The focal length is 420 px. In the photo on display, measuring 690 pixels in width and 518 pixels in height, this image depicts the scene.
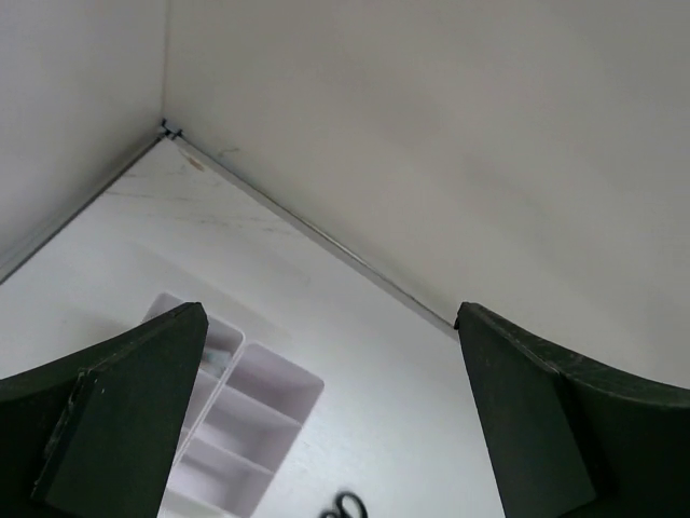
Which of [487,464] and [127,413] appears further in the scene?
[487,464]

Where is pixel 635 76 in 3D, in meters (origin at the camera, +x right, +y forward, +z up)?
(0.251, 0.365, 0.165)

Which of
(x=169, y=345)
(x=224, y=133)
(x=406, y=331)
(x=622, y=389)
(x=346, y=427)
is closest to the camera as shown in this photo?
(x=622, y=389)

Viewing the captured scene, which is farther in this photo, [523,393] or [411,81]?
[411,81]

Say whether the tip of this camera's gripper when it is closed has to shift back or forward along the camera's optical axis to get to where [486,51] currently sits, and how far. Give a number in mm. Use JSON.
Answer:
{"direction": "forward", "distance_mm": 250}

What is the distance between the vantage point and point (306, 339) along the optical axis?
1.978 ft

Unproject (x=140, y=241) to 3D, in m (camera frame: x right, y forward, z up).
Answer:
(-0.270, 0.546, 0.031)

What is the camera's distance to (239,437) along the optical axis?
508 mm

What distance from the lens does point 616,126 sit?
403 mm

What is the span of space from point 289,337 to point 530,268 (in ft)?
1.147

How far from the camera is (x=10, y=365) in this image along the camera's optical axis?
0.432m

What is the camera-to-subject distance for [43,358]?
17.61 inches

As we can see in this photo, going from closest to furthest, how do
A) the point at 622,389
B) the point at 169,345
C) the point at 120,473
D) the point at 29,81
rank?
1. the point at 622,389
2. the point at 120,473
3. the point at 169,345
4. the point at 29,81

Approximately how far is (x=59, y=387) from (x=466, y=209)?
530mm

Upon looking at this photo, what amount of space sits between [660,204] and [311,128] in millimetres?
414

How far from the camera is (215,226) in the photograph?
60.5 centimetres

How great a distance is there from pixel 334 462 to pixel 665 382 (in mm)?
526

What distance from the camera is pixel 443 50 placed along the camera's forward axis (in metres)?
0.414

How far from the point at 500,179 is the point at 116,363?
0.483m

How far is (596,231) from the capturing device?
499mm

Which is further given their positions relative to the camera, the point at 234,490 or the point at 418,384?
the point at 418,384

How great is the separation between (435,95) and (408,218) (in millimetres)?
194

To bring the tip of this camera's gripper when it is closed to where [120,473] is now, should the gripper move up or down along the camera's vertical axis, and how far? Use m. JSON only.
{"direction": "down", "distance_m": 0.031}

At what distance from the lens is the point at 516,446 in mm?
100

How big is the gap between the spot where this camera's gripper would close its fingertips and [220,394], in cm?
34.9

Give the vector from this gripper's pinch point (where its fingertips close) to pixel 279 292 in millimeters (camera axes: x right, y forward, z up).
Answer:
(-93, 462, -24)

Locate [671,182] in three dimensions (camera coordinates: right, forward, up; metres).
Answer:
(0.326, 0.421, 0.083)
